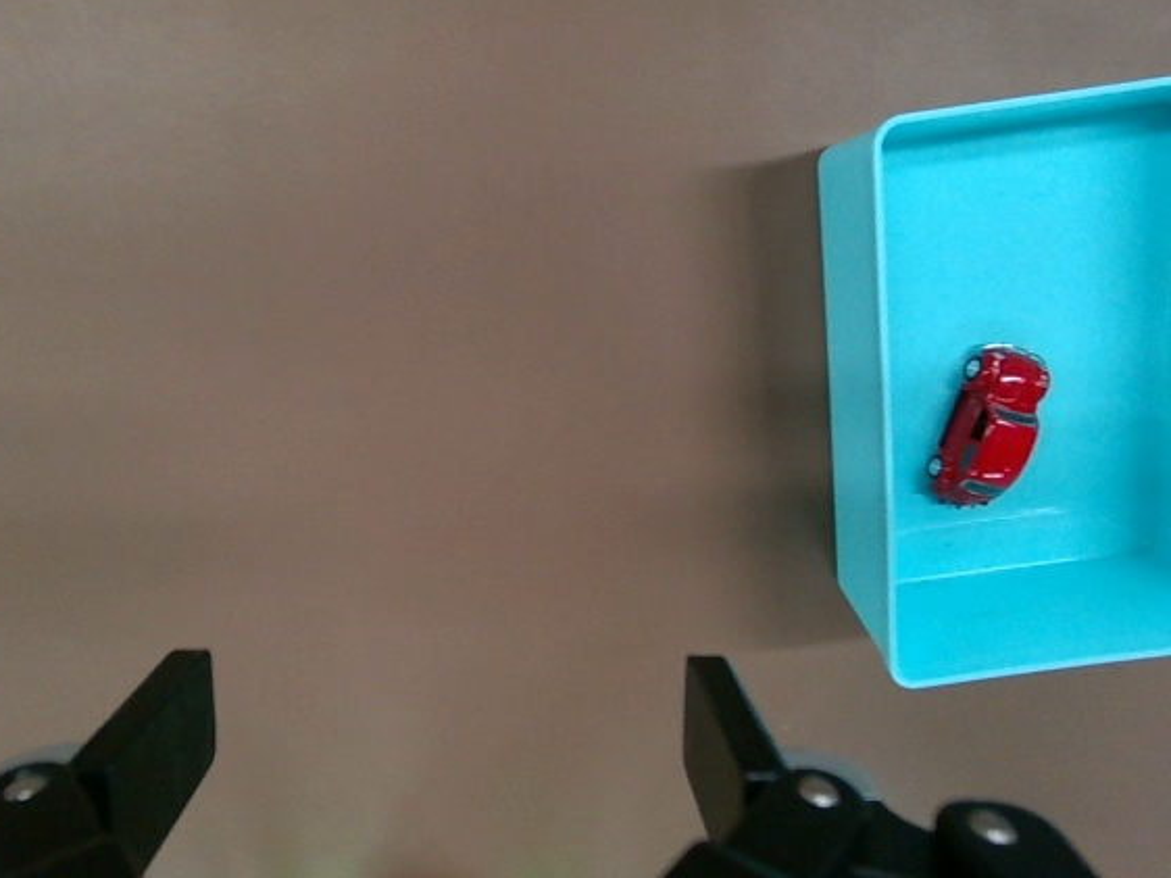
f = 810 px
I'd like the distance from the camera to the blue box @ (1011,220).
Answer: 19.8 inches or so.
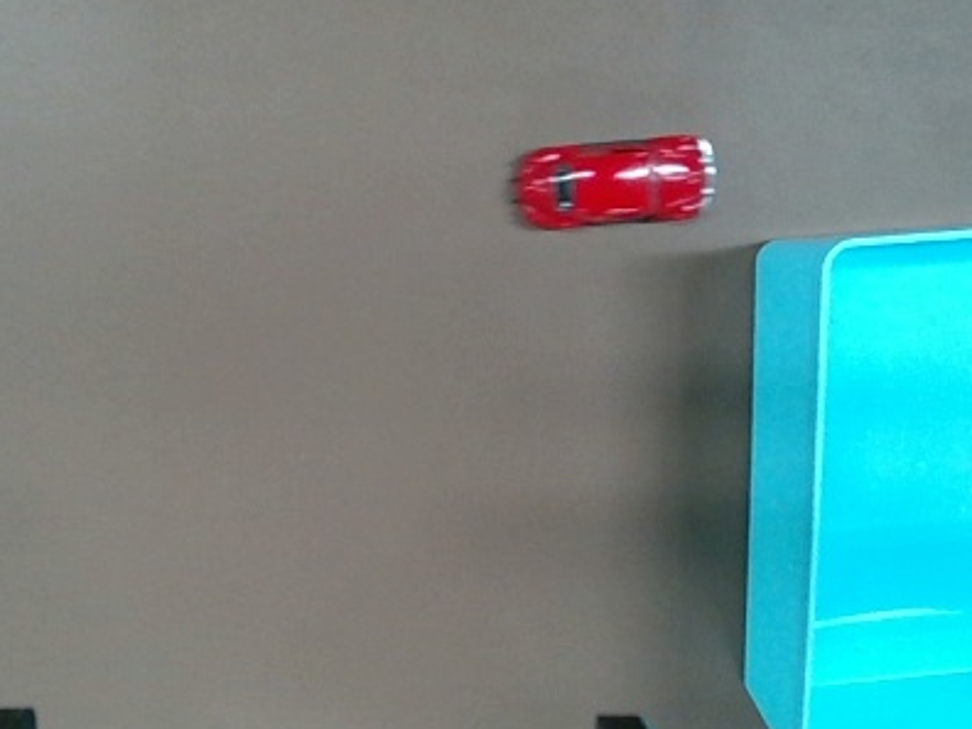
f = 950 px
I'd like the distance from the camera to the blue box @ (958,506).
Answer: 24.0 inches or so.
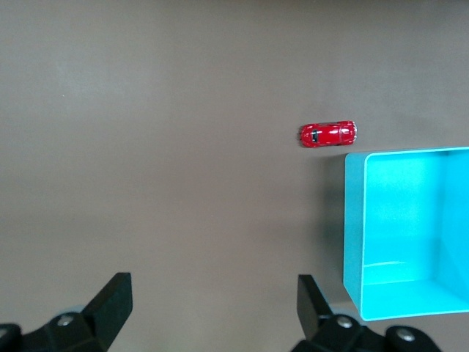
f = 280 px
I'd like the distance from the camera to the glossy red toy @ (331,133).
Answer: 21.5 inches or so.
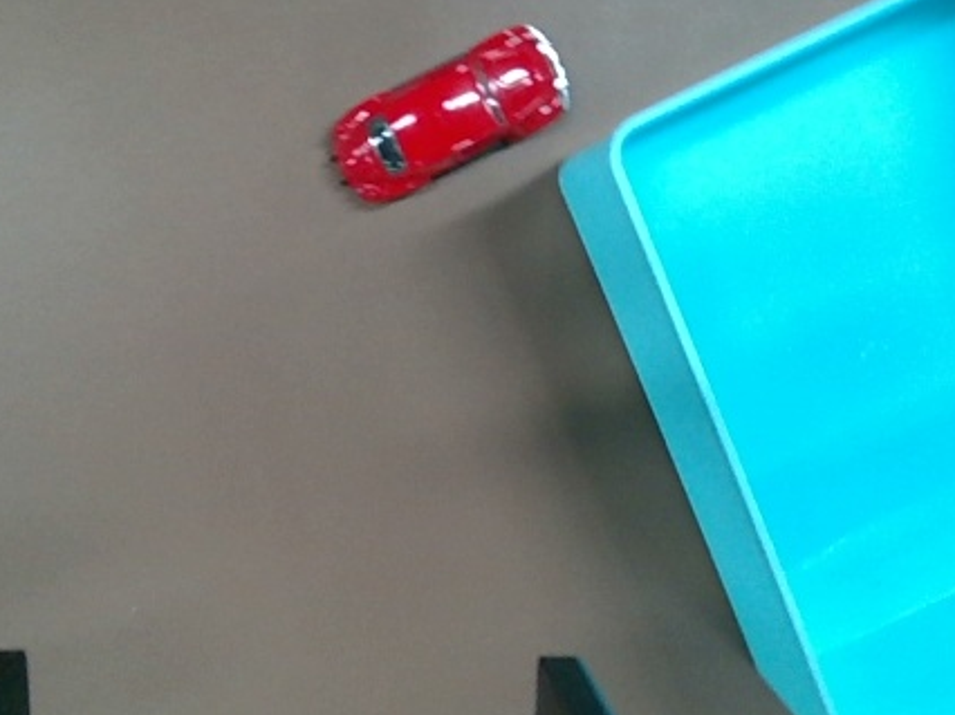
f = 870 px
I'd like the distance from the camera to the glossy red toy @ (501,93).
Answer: 15.2 inches or so.
